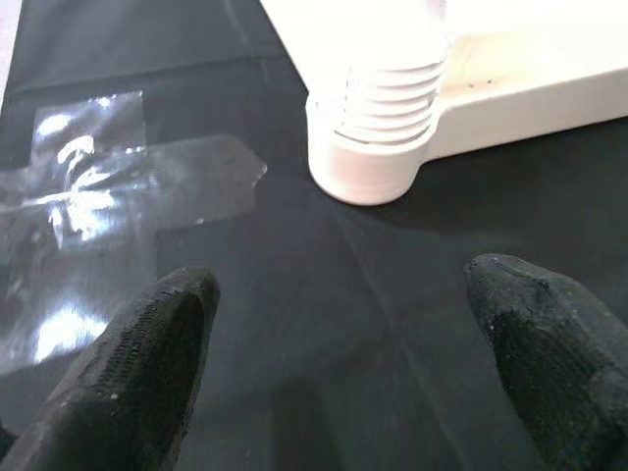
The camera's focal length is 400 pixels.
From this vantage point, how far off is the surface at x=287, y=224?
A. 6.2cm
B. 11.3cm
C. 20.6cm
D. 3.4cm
C
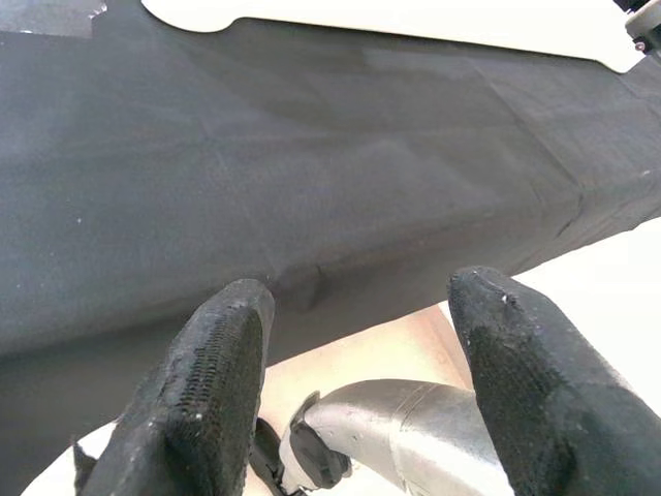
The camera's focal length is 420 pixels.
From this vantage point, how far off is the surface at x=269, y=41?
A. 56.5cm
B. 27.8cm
B
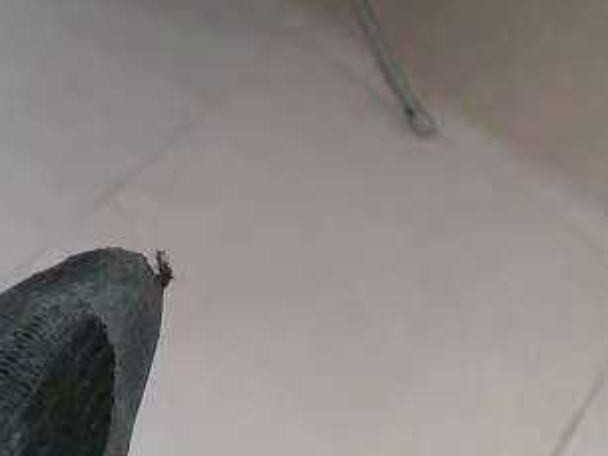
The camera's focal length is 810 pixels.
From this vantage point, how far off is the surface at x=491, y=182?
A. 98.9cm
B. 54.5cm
A
